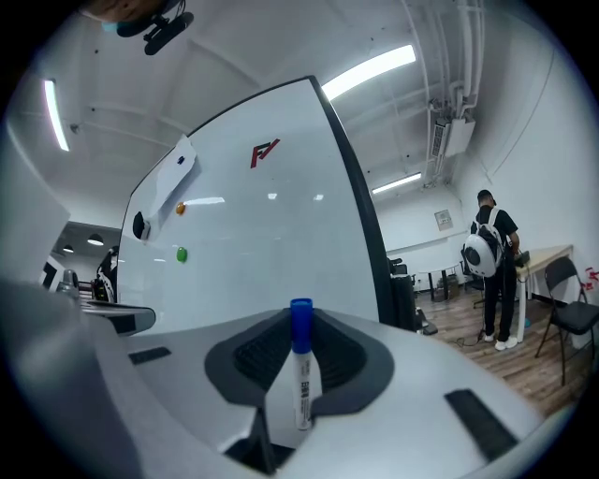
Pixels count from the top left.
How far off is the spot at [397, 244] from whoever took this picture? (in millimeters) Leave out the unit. 3788
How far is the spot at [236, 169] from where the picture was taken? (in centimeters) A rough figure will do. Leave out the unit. 25
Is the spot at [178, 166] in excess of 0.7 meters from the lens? No.
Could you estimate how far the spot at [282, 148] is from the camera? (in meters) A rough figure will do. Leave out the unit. 0.23
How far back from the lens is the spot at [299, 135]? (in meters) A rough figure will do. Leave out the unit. 0.23
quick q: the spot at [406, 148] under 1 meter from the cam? No.
